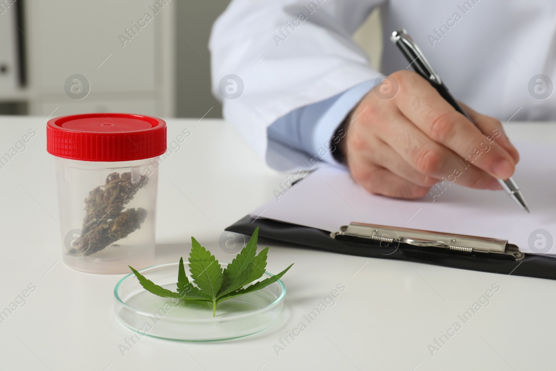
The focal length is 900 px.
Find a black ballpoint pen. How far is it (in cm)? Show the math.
Location: (446, 95)
Edges: (397, 30), (529, 212)
Size in pixels = sqrt((529 - 397)^2 + (212 - 30)^2) = 225 px
Physical size: about 15.3 cm
Depth = focal length * physical size / size in pixels = 900 * 15.3 / 225 = 61.2 cm
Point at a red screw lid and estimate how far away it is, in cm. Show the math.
Location: (106, 136)
Edges: (47, 136), (165, 136)
Size in pixels = 165 - 47 = 118 px
Physical size: about 6.3 cm
Depth = focal length * physical size / size in pixels = 900 * 6.3 / 118 = 48.1 cm
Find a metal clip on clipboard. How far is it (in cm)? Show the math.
Location: (429, 238)
Edges: (330, 233), (524, 255)
Size in pixels = sqrt((524 - 330)^2 + (255 - 233)^2) = 195 px
Physical size: about 11.3 cm
Depth = focal length * physical size / size in pixels = 900 * 11.3 / 195 = 52.2 cm
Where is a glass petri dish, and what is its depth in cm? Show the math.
Location: (194, 315)
Edges: (115, 303), (281, 315)
Size in pixels = sqrt((281 - 115)^2 + (315 - 303)^2) = 166 px
Physical size: about 8.2 cm
Depth = focal length * physical size / size in pixels = 900 * 8.2 / 166 = 44.5 cm
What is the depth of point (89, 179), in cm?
47.9
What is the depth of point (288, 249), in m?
0.528
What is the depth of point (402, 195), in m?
0.616
